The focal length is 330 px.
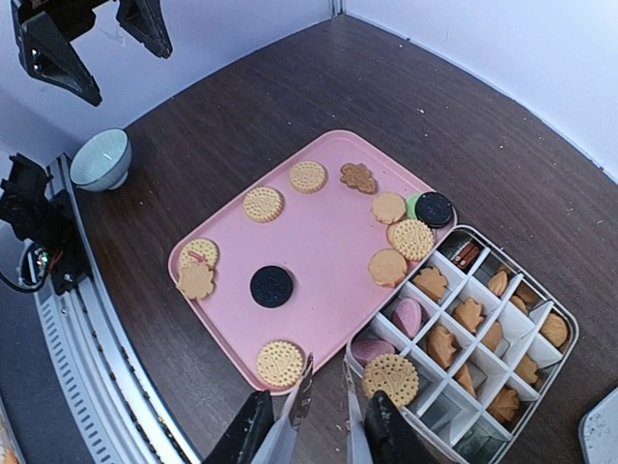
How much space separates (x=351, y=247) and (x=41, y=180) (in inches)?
16.55

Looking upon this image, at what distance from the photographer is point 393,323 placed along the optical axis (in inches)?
11.56

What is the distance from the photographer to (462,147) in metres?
0.438

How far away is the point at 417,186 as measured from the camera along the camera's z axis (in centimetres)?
40.1

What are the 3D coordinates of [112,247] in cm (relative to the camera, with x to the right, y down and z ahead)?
(-28.1, 2.6, 39.8)

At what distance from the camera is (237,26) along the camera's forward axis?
1.923 ft

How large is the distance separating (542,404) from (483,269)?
6.80 inches

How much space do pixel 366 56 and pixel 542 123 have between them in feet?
1.152

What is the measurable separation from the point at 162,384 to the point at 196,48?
59.7cm

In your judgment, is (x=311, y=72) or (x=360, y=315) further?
(x=311, y=72)

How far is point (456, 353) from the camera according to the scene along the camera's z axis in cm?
27.3

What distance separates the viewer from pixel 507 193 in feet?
1.294

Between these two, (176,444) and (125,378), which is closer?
(176,444)

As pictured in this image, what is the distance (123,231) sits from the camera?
1.346 ft

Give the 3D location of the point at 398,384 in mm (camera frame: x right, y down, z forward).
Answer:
(68, 124, 237)

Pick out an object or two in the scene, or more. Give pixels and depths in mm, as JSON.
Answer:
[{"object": "pale green bowl", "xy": [100, 159], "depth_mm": 443}, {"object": "pink tray", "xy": [328, 233], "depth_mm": 381}, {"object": "divided metal box", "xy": [573, 338], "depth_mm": 246}, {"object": "round golden cookie", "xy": [390, 379], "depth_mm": 240}]

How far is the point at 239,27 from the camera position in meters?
0.590
